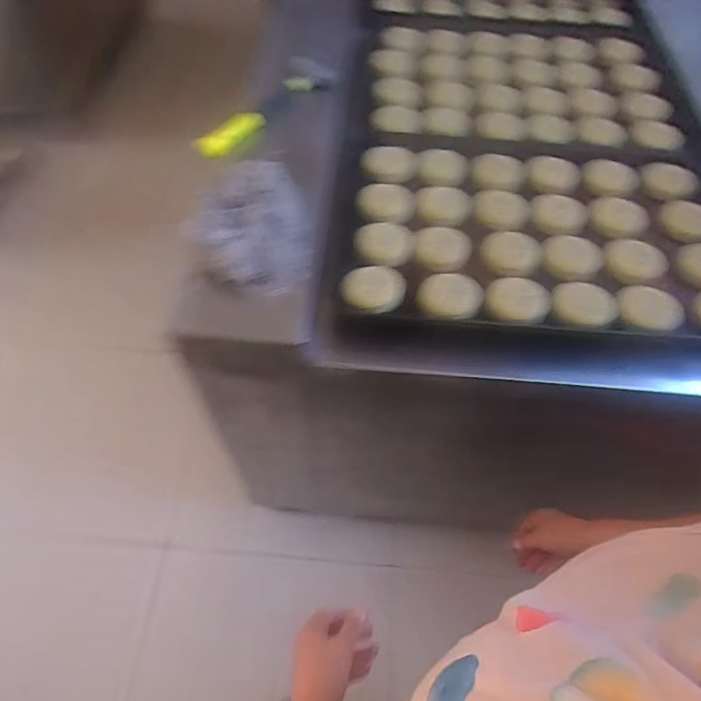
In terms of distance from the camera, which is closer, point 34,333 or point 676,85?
point 676,85

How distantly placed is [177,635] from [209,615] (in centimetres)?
10.1

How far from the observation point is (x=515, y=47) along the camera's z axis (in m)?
1.094

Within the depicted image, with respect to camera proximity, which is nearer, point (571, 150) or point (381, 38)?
point (571, 150)

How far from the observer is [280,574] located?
52.42 inches

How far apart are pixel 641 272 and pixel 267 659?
4.139 feet

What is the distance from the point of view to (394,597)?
1.303 m

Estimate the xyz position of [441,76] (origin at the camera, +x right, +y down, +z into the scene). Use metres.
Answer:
(0.184, -0.556, 1.009)

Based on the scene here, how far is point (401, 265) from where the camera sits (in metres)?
0.710

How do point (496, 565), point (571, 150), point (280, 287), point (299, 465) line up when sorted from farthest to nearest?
point (496, 565) > point (299, 465) > point (571, 150) > point (280, 287)

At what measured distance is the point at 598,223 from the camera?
2.560ft

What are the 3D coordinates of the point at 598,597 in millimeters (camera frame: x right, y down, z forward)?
(151, 150, 305)

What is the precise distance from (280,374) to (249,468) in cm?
42.5

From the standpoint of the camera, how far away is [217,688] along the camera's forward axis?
1.298 m

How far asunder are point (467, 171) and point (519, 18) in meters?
0.597

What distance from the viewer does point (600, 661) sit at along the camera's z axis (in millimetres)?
229

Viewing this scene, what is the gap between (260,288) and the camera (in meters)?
0.654

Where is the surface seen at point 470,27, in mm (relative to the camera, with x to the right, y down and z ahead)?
(269, -722, 1111)

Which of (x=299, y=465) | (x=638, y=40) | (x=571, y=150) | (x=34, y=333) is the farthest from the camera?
(x=34, y=333)

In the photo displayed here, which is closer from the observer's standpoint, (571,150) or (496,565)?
(571,150)

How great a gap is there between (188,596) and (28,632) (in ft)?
1.403

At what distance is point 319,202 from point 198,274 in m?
0.219

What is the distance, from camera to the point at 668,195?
2.691 feet
